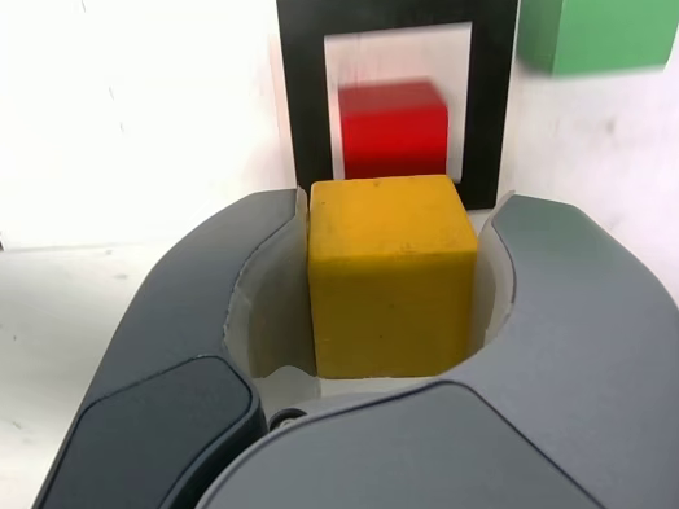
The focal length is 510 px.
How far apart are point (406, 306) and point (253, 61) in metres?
0.144

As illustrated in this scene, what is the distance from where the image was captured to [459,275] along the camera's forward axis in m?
0.115

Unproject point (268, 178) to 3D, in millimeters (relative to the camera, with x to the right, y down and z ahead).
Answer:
(-34, -37, 243)

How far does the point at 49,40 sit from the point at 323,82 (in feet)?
0.387

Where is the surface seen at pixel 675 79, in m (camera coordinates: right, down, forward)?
(0.146, -0.077, 0.227)

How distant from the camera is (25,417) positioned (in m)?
0.329

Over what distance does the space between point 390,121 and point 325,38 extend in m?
0.054

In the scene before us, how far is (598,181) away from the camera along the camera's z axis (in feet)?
0.827

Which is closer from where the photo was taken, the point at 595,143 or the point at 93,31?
the point at 93,31

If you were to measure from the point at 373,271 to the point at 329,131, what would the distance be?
0.133 metres

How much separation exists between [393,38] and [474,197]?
0.287ft

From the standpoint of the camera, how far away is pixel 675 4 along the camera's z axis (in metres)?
0.171

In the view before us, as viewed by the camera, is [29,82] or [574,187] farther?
[574,187]

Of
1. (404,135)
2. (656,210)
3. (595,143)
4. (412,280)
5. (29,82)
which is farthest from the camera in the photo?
(656,210)

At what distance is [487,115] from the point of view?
23.2 centimetres

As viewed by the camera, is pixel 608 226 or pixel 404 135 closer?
pixel 404 135

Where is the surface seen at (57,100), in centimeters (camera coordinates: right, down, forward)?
(-12.7, -7.0, 21.7)

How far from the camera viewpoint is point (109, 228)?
254 millimetres

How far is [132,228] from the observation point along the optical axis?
25.4cm

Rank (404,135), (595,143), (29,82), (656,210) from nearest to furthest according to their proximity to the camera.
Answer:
(404,135), (29,82), (595,143), (656,210)

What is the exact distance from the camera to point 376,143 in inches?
7.46

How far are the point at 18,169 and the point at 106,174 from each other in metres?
0.043

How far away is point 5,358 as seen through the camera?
29.9cm
